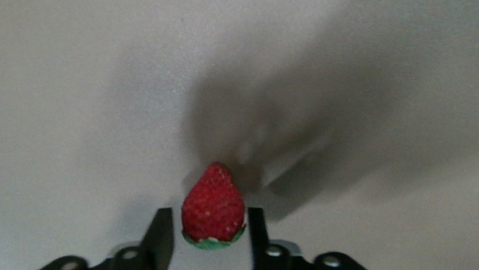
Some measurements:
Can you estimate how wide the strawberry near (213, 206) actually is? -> Approx. 0.026 m
